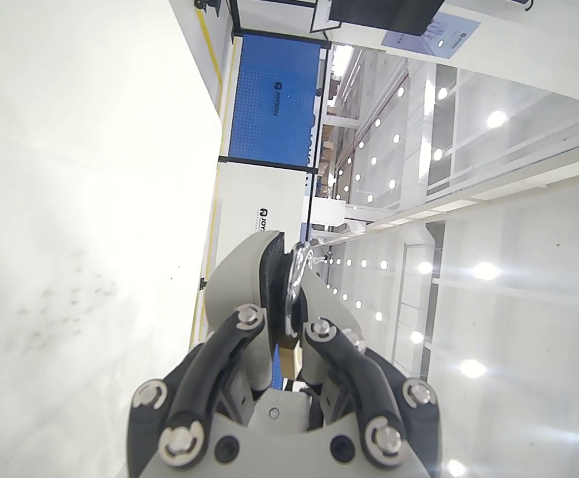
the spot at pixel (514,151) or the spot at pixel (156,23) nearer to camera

The spot at pixel (156,23) is closer.

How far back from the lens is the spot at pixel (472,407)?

Somewhere near 5.59 metres.

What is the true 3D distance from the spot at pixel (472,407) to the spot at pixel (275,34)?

Straight line: 7.78 metres.

